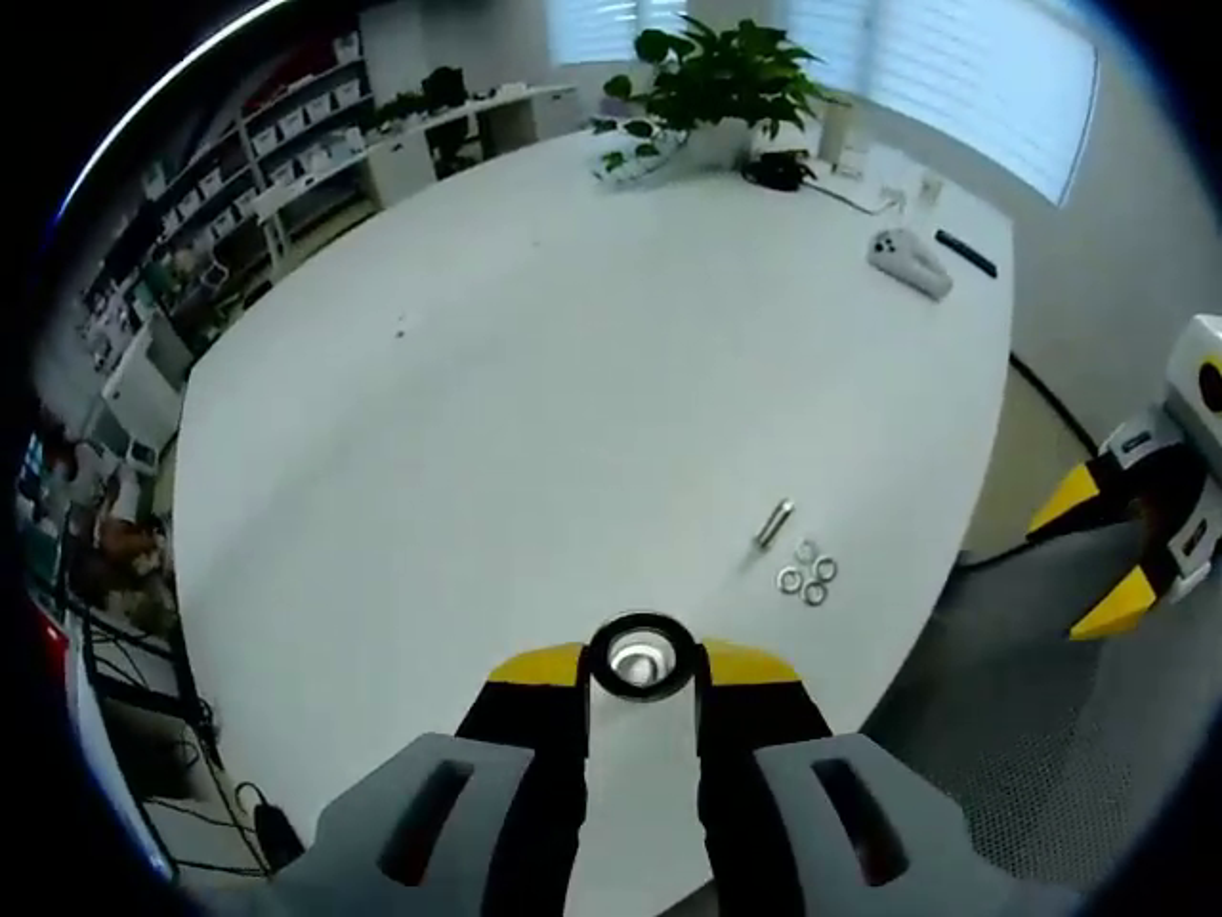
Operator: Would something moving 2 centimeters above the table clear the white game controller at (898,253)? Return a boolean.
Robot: false
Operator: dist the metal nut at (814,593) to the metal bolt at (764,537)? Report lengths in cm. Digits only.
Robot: 5.6
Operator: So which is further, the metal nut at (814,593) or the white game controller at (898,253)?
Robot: white game controller
